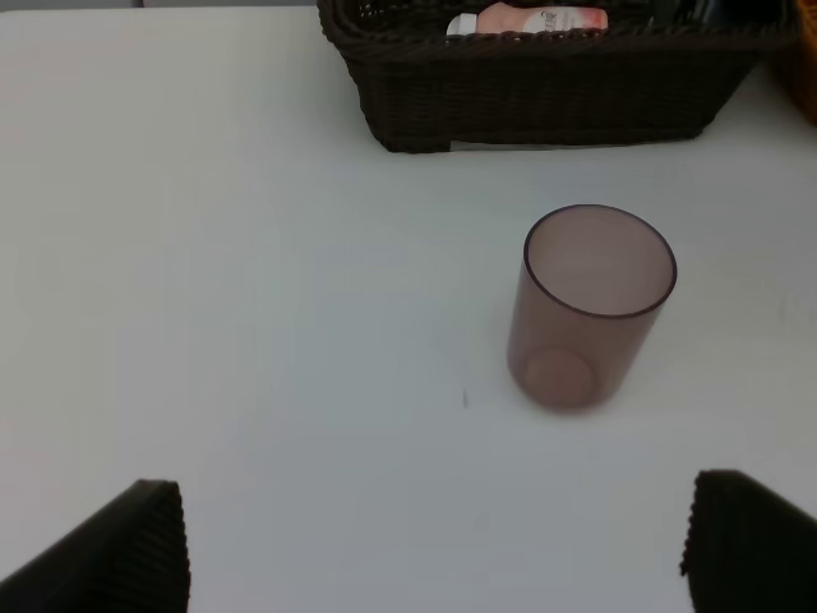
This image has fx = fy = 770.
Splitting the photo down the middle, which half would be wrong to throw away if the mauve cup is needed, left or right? right
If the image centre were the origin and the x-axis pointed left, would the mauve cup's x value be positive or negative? negative
